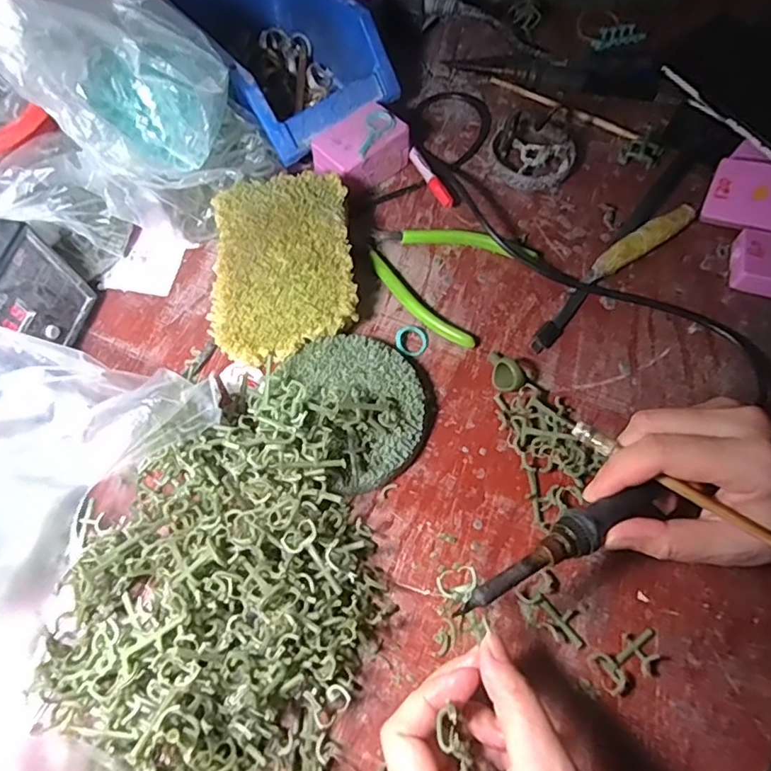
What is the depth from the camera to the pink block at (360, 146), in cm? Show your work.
Edge pixels: (310, 146), (410, 146)
Real span across the line of sight ≈ 8.1 cm
Span in the image = 410 − 310 = 100 px
Focal length ≈ 560 px
Depth = focal length × real span / span in the image = 560 × 8.1 / 100 = 45.4 cm
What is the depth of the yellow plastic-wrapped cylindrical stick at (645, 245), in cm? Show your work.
Edge pixels: (584, 280), (695, 210)
Real span across the line of sight ≈ 9.9 cm
Span in the image = √((695 − 584)² + (280 − 210)²) = 131 px
Depth = focal length × real span / span in the image = 560 × 9.9 / 131 = 42.3 cm
